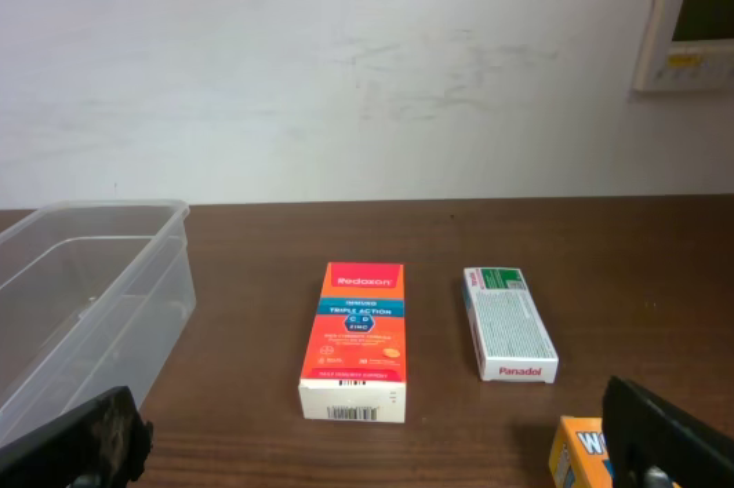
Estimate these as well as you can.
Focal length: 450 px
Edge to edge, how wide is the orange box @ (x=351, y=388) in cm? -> 6.7
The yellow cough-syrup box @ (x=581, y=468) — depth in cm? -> 22.3
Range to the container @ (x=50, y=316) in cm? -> 39.7
